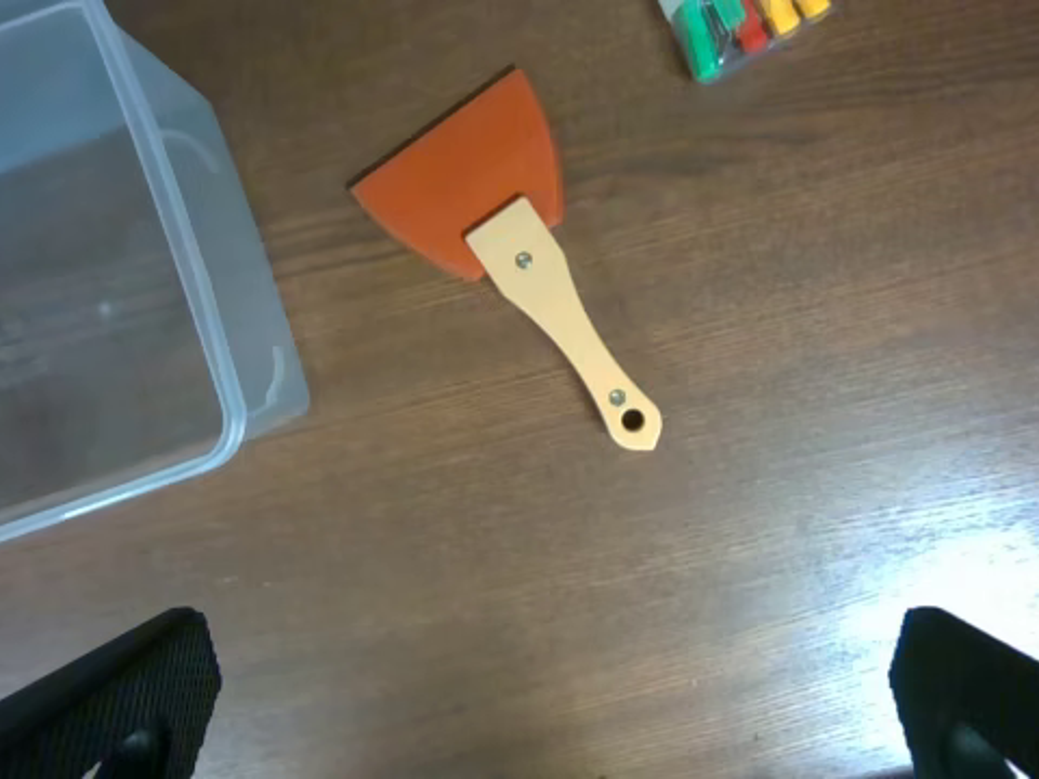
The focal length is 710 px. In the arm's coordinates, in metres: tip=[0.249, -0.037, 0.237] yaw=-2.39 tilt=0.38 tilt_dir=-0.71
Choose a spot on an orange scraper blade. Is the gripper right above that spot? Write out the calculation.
Orange scraper blade: at (479, 161)
Where the gripper would land: (567, 433)
Gap right in the image ≈ -0.042 m
Gap up in the image ≈ 0.128 m
Image right, in the arm's axes = (cos(yaw), sin(yaw)) = (cos(-2.39), sin(-2.39)) = (-0.731, -0.683)
Image up, in the arm's axes = (-sin(yaw), cos(yaw)) = (0.683, -0.731)
Move = gap right × image right + gap up × image up = -0.042 × (-0.731, -0.683) + 0.128 × (0.683, -0.731) = (0.118, -0.065) m
Goal = tip + move = (0.249, -0.037) + (0.118, -0.065) = (0.367, -0.102) m
Distance to move = √(0.118² + (-0.065)²) = 0.135 m
Lined up (within 0.02 m)? 0.135 ≥ 0.02, so no
